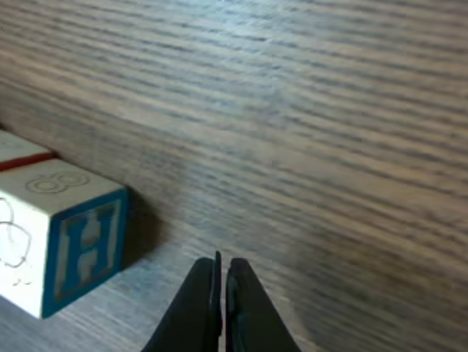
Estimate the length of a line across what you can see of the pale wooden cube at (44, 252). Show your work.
Physical size ≈ 4.4 cm
Edge pixels: (40, 317), (52, 161)
Size in the image = √((52 - 40)² + (317 - 161)²) = 156 px
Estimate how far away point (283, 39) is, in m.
0.107
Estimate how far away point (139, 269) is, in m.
0.135
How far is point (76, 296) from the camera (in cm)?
12.2
